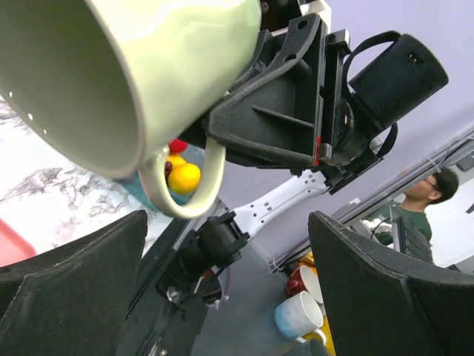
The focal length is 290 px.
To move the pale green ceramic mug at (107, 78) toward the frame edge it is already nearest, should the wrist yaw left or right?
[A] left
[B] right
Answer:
B
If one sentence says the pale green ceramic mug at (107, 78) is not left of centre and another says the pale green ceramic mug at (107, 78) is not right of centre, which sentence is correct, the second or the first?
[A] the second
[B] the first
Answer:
A
